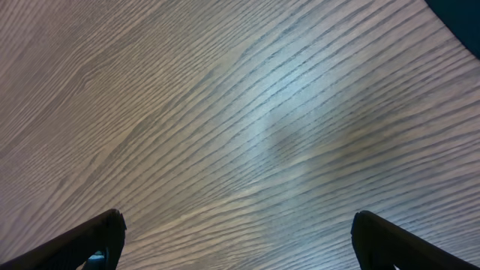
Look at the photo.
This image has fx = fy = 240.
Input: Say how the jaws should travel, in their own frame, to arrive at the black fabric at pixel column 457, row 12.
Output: Right 16.3 cm, up 7.9 cm, forward 13.1 cm.
